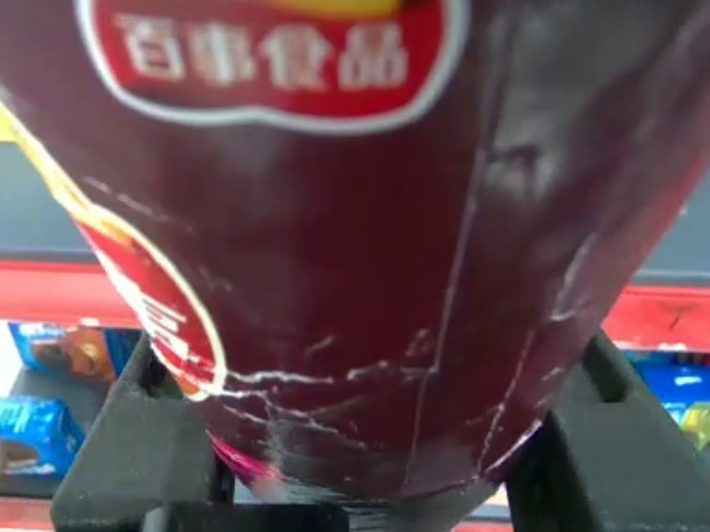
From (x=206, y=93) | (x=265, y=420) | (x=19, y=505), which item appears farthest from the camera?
(x=19, y=505)

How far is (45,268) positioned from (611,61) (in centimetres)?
35.7

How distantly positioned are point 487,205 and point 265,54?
0.02m

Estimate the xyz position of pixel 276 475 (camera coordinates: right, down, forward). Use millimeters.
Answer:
(-10, 26, 76)

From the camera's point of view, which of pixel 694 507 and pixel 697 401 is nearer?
pixel 694 507

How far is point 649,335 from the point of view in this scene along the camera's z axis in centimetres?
36.8

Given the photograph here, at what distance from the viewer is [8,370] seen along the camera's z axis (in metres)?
0.70

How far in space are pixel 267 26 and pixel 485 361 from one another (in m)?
0.04

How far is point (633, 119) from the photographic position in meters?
0.04

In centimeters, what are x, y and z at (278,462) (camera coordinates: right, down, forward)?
(-0.9, 2.4, 7.4)

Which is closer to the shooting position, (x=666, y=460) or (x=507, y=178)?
(x=507, y=178)

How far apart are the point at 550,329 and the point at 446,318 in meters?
0.01

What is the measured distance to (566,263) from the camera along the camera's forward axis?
1.95 inches

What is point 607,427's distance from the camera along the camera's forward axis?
0.08 m

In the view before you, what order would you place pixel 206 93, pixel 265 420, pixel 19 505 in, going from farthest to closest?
pixel 19 505, pixel 265 420, pixel 206 93

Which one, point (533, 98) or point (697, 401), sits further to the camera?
point (697, 401)

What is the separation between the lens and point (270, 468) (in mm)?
75

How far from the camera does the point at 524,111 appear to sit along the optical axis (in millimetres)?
38

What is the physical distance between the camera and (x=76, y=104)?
38mm

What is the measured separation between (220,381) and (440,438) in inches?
0.99

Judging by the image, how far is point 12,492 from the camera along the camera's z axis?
61.1cm

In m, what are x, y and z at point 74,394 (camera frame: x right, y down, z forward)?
(-0.323, 0.148, 0.688)

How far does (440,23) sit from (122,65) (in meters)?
0.02
